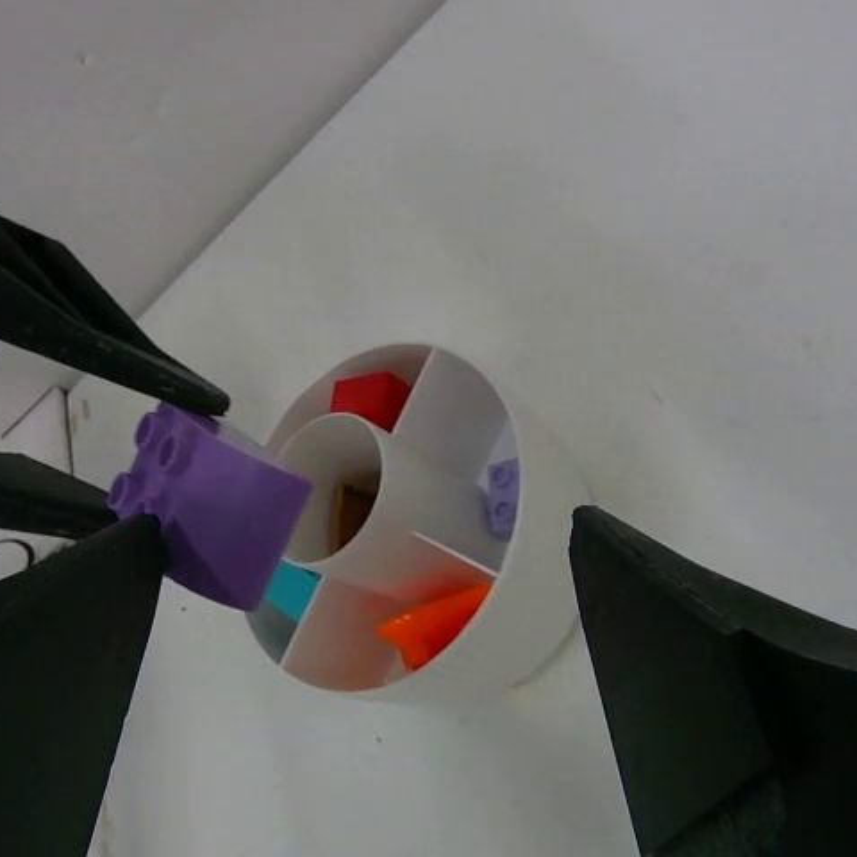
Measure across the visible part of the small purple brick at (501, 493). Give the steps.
Actual size ≈ 3.6 cm
Edges: (501, 461), (501, 540)
Apparent size = 540 - 461 = 79 px
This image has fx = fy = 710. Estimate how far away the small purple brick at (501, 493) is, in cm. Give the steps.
Distance = focal length × actual size / apparent size = 710 × 3.6 / 79 = 32.4 cm
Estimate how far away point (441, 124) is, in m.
0.497
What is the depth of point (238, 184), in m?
0.622
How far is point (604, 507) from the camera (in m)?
0.325
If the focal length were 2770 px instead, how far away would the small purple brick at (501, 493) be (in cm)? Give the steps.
Distance = focal length × actual size / apparent size = 2770 × 3.6 / 79 = 126.2 cm
